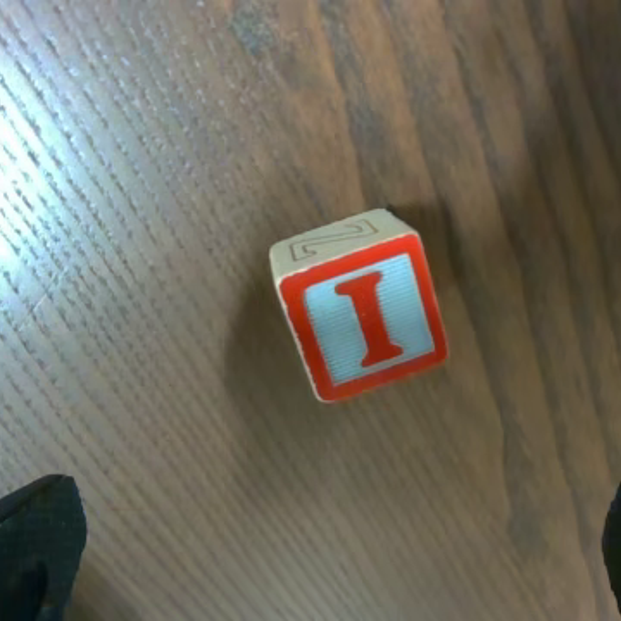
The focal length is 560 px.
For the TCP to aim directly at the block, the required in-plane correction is 0.4 cm to the right and 2.9 cm up.
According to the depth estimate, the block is 11.2 cm from the camera.
